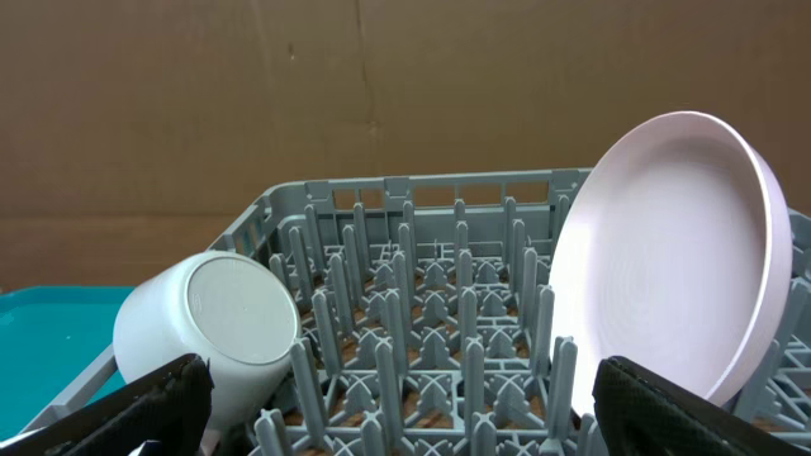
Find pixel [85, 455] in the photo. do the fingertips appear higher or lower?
Higher.
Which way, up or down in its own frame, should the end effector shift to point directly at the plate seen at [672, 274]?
Down.
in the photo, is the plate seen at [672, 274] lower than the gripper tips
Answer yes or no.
No.
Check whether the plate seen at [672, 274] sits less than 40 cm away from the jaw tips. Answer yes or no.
Yes.
